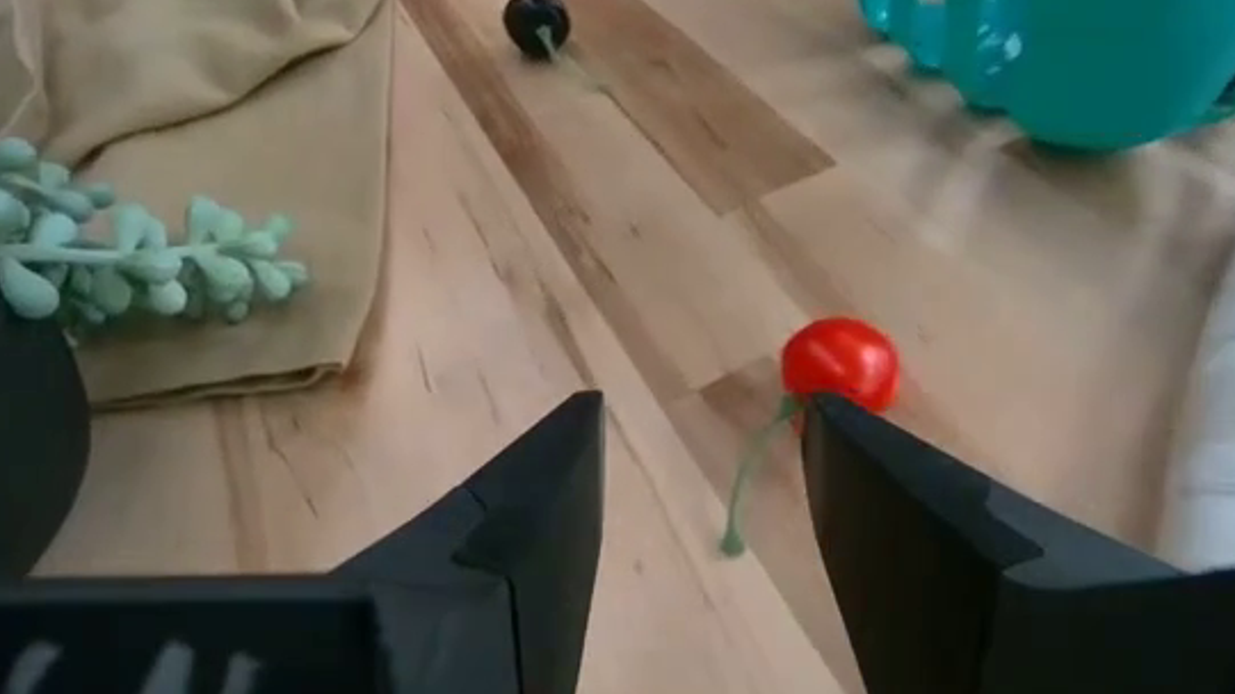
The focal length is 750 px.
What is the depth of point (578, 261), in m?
0.204
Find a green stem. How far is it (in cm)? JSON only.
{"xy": [733, 544], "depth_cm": 14.6}
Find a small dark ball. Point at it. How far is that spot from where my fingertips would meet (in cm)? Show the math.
Where the fingertips would meet: pixel (715, 419), depth ≈ 10.9 cm
Small dark ball: pixel (535, 14), depth ≈ 26.7 cm
Forward = object depth - fingertip depth = 26.7 - 10.9 = 15.8 cm
Right of the fingertips ≈ -5.0 cm
Down from the fingertips ≈ -11.8 cm
Straight-line distance = √(forward² + right² + down²) = √(15.8² + (-5.0)² + (-11.8)²) = 20.3 cm
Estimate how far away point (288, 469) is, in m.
0.167
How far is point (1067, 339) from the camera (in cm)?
17.4
